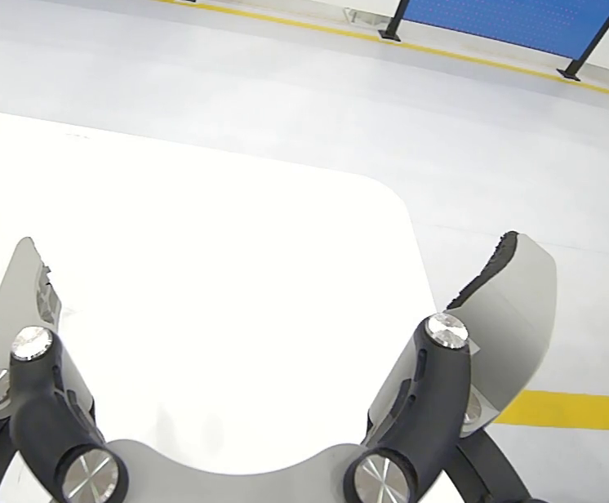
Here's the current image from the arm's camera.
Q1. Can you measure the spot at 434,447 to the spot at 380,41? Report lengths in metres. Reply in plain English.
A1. Best guess: 2.93 m.

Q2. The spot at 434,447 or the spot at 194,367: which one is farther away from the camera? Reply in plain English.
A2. The more distant is the spot at 194,367.

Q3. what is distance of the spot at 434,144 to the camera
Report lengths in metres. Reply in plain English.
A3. Looks like 1.91 m.

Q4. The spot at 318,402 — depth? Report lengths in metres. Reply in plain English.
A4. About 0.28 m from the camera.

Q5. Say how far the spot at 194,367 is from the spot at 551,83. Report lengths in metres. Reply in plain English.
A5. Roughly 3.46 m.

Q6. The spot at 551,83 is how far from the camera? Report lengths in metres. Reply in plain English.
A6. About 2.89 m.

